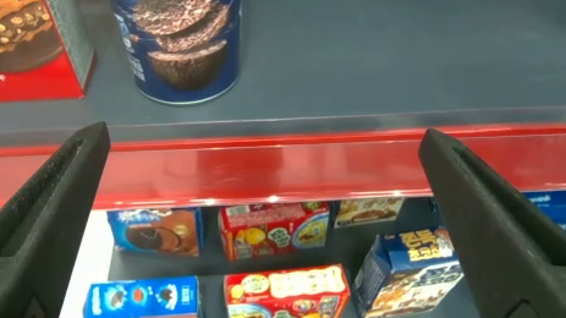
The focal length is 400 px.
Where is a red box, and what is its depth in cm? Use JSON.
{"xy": [287, 297], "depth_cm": 47.5}
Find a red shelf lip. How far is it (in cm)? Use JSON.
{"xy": [551, 157], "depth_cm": 21.8}
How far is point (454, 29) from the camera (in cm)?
27.5
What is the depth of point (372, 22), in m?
0.281
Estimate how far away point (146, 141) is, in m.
0.215
